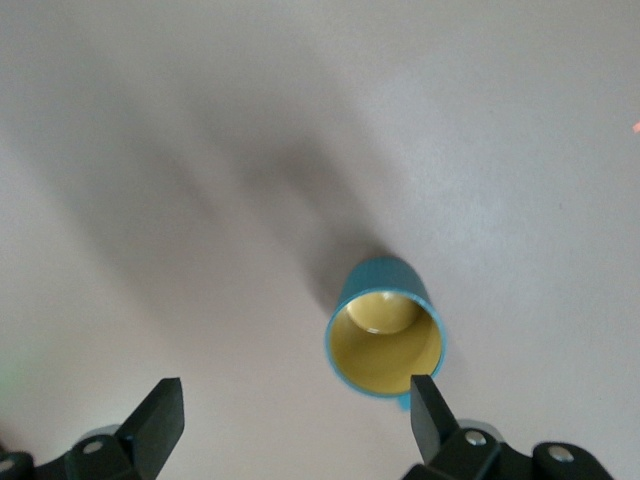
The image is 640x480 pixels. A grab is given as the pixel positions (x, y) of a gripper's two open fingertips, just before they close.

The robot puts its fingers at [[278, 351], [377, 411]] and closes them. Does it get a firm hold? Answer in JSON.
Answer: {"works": false, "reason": "misses"}

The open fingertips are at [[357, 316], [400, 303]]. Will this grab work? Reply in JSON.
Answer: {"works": false, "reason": "too_narrow"}

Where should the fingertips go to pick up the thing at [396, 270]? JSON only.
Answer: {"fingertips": [[333, 296], [437, 299]]}

